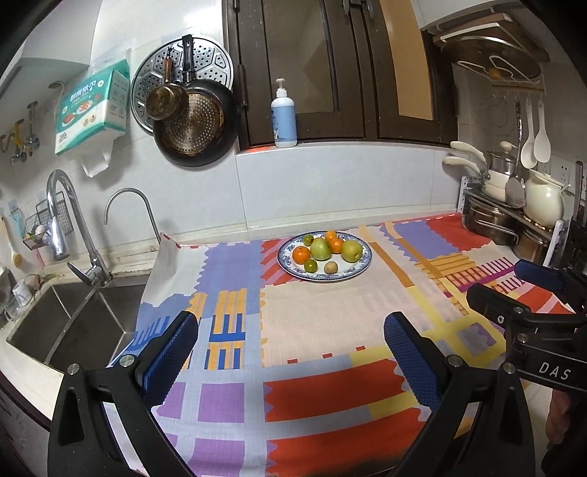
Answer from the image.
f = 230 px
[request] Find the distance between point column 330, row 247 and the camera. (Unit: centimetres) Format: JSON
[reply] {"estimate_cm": 50.8}
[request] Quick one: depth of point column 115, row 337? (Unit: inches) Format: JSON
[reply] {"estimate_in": 14.6}
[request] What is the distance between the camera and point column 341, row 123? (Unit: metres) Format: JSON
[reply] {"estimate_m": 0.563}
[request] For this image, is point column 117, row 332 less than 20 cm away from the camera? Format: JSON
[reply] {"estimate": false}
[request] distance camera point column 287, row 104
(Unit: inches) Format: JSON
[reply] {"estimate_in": 18.6}
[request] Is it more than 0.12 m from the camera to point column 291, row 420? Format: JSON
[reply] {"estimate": true}
